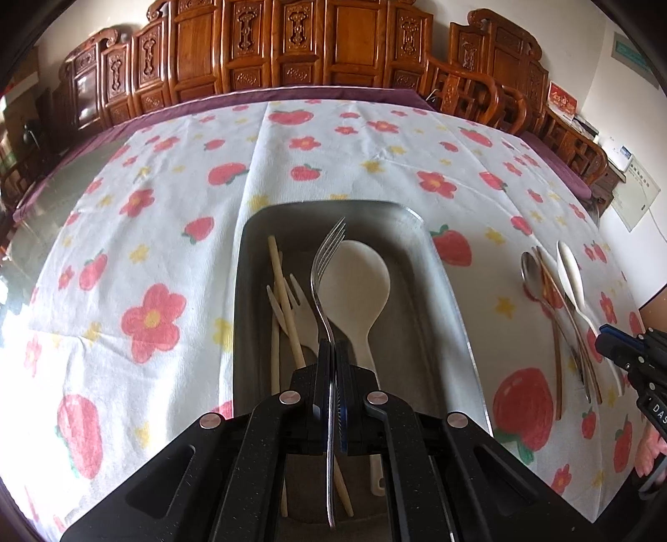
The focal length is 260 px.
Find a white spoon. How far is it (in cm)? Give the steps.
Location: (355, 283)
Opposite edges: (321, 302), (381, 311)
Span in pixels = √((381 − 321)² + (311 − 302)²) = 61 px
True span ≈ 4.0 cm
Depth = focal length × true span ÷ span in pixels = 260 × 4.0 ÷ 61 = 17.0 cm
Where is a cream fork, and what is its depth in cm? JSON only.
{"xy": [304, 317], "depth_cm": 17.3}
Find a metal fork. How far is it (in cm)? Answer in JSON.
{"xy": [327, 249], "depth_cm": 16.4}
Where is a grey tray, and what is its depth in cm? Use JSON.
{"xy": [417, 339], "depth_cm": 17.8}
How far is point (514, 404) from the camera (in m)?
0.151
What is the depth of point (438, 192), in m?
0.277
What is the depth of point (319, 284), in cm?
16.5
